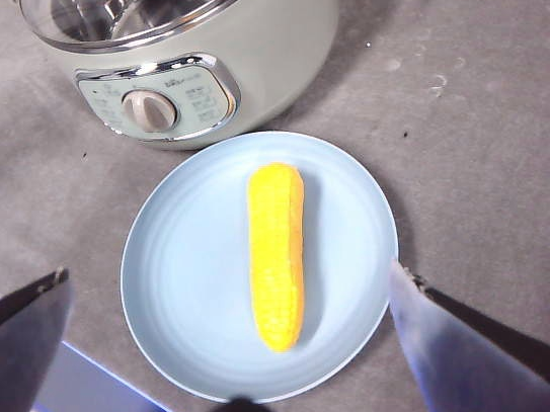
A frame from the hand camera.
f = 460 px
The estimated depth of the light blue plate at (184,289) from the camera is 14 inches.
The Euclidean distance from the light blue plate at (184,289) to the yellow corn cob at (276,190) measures 4 inches.
